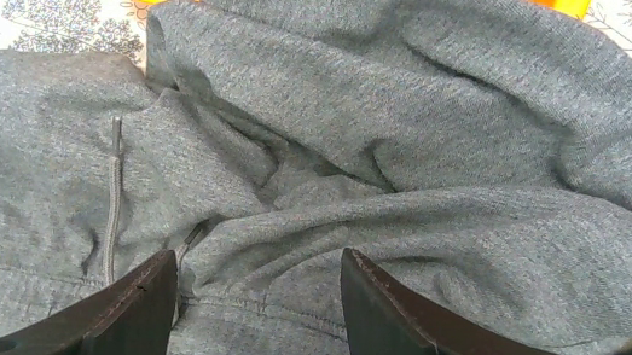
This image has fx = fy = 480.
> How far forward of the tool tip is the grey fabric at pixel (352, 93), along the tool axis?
Approx. 6.9 cm.
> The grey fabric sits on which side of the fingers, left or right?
Right.
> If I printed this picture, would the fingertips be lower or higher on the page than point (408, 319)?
Higher.
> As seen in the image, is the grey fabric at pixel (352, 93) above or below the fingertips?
Above.
